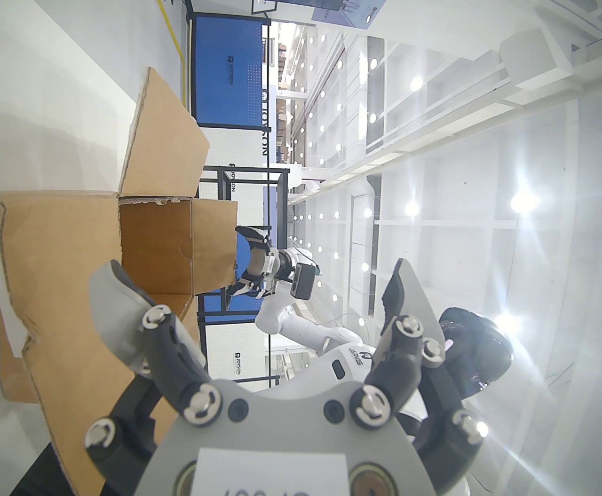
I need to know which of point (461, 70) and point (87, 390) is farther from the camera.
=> point (461, 70)
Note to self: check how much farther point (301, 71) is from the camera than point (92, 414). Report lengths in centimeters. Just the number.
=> 615
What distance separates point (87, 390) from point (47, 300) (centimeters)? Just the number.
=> 8
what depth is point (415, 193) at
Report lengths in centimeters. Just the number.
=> 479
